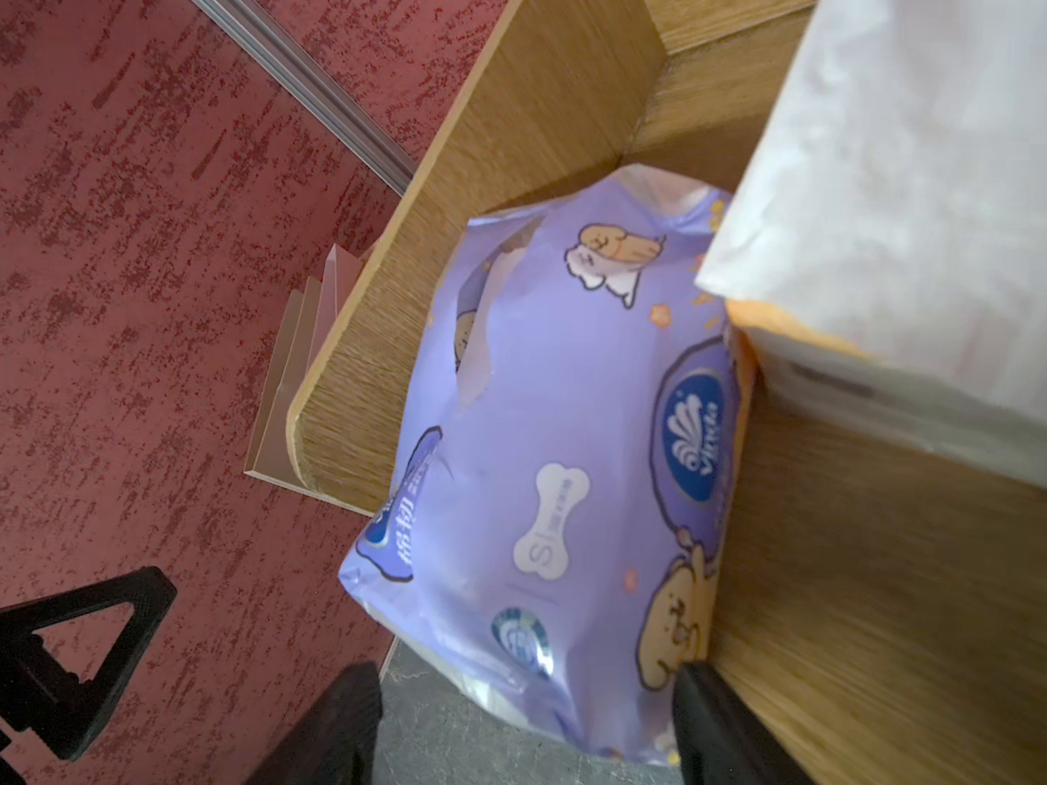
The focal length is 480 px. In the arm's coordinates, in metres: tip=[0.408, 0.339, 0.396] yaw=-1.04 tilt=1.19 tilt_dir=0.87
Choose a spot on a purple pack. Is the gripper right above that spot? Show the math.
Purple pack: at (534, 557)
Where the gripper would land: (526, 693)
Gap right in the picture ≈ 0.010 m
Gap up in the picture ≈ 0.021 m
Picture right, in the arm's axes = (cos(yaw), sin(yaw)) = (cos(-1.04), sin(-1.04)) = (0.506, -0.862)
Picture up, in the arm's axes = (-sin(yaw), cos(yaw)) = (0.862, 0.506)
Move = gap right × picture right + gap up × picture up = 0.010 × (0.506, -0.862) + 0.021 × (0.862, 0.506) = (0.023, 0.002) m
New position = tip + move = (0.408, 0.339) + (0.023, 0.002) = (0.431, 0.341) m
Distance to move = √(0.023² + 0.002²) = 0.023 m
Lined up (within 0.02 m)? 0.023 ≥ 0.02, so no
